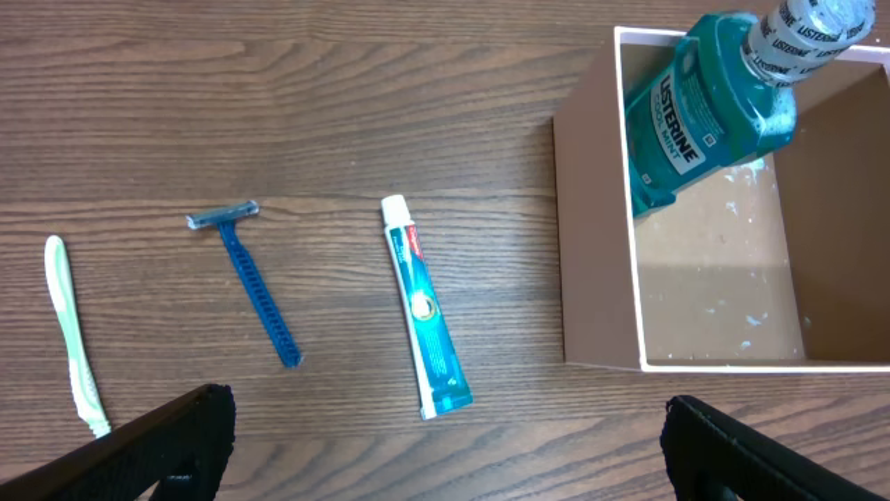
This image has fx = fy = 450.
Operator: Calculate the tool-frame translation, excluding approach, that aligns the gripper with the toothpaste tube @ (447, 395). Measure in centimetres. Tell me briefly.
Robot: Shift 0.1 cm to the right and 13.6 cm down.
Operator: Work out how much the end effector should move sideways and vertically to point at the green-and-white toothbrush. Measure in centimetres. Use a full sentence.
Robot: The sideways and vertical offset from the gripper's axis to the green-and-white toothbrush is 21.0 cm to the left and 13.0 cm down.
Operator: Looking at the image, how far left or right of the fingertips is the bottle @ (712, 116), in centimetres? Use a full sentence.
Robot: Lining my fingers up with the bottle @ (712, 116) takes a sideways move of 13.2 cm to the right.
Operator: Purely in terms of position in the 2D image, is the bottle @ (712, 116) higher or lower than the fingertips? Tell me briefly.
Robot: The bottle @ (712, 116) is higher in the 2D image.
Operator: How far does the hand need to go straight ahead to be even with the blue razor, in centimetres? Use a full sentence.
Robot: The approach depth from the fingertips to the blue razor is about 20.0 cm.
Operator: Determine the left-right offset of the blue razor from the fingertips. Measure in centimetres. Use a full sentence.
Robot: The horizontal offset in the image from the tool tip to the blue razor is 14.3 cm to the left.
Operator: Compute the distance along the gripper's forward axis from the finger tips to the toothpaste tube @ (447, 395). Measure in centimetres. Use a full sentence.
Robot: Along the tool axis, the toothpaste tube sits beyond the tool tip by 14.6 cm.
